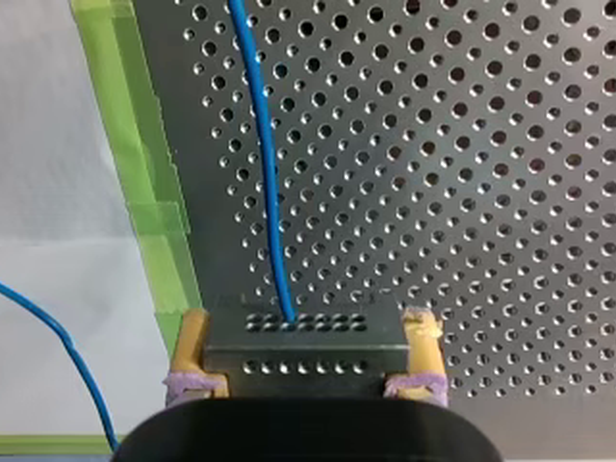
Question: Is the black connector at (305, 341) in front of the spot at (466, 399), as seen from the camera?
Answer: Yes

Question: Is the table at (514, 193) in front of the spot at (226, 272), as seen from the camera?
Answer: Yes

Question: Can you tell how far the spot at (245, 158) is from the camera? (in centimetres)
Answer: ~37.6 centimetres

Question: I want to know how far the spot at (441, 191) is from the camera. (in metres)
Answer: ~0.365 metres

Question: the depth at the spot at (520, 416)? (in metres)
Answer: ~0.426 metres

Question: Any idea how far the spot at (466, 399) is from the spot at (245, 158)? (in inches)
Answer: ~9.4 inches

